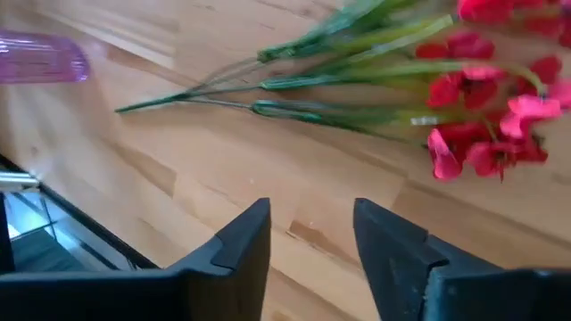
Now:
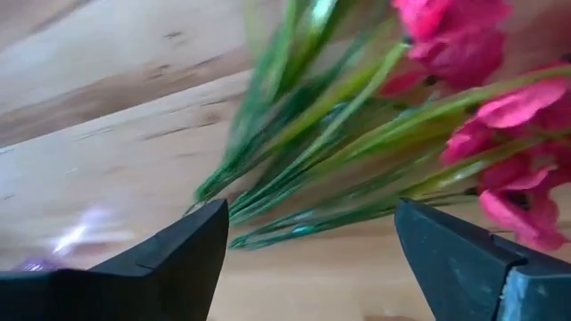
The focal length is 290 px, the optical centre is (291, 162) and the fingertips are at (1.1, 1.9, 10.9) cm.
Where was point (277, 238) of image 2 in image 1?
[289, 115]
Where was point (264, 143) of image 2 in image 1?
[323, 45]
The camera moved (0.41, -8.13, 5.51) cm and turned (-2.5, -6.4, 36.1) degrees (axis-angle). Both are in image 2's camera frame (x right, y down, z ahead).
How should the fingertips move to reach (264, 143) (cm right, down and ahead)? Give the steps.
In image 1: (323, 45)
Lens distortion: small
Without the rotation = (323, 45) rotated by (2.5, 6.4, -36.1) degrees = (274, 24)
Shift in y = 24 − 143 = -119 px
Pixels from centre = 24 − 162 = -138 px
Depth = (focal length × move down − pixels from centre × move ahead) / shift = (290 × (-8.13) − (-138) × 5.51) / (-119) = (-2357.7 − (-760.38)) / (-119) = -1597.32 / (-119) = 13.4 cm
Right of the camera = (x − centre x) × depth / focal length = (264 − 291) × 13.4 / 290 = -1.2 cm
Down from the camera = (y − centre y) × depth / focal length = (143 − 162) × 13.4 / 290 = -0.9 cm
Offset = (right, down, depth) − fingertips = (-1.2, -0.9, 13.4) − (1.1, 1.9, 10.9) = (-2.3, -2.8, 2.5) cm
Between the fingers? no
